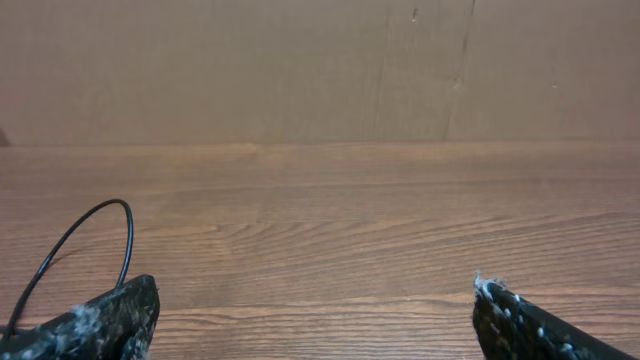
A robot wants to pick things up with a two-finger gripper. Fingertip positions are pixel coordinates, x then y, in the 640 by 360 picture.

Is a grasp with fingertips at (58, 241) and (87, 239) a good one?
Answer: Yes

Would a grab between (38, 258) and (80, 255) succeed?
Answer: Yes

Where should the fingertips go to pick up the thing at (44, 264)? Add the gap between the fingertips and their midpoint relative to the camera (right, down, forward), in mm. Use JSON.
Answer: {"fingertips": [[45, 241], [99, 240]], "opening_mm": 58, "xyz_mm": [-276, 67, 358]}

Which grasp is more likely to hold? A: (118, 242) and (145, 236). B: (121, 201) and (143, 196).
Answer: A

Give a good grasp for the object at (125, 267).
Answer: [[118, 237], [144, 231]]

